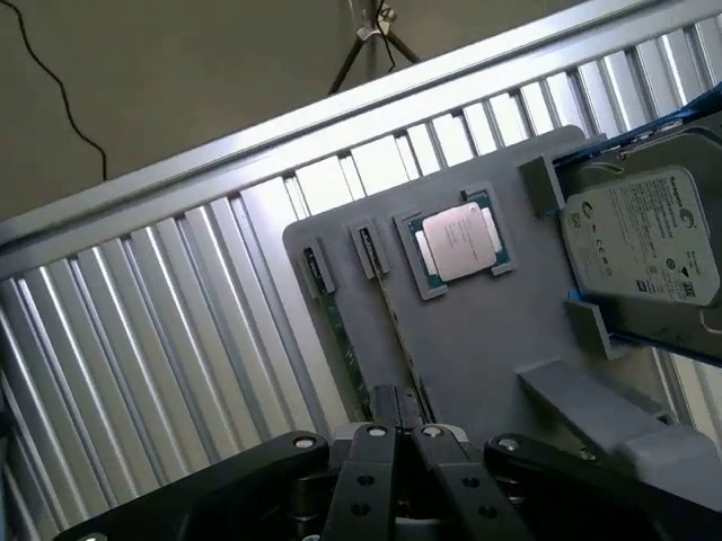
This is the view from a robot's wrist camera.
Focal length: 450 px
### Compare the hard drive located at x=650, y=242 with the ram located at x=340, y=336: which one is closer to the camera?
The hard drive sits closer.

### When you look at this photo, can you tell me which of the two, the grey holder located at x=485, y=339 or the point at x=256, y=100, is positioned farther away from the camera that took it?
The point at x=256, y=100 sits farther back.

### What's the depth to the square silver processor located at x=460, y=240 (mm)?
Roughly 278 millimeters from the viewpoint.

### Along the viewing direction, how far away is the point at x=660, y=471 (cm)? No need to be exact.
Estimated at 16 centimeters.

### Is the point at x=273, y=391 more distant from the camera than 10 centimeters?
yes

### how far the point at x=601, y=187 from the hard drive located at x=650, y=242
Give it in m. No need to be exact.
Approximately 0.04 meters.

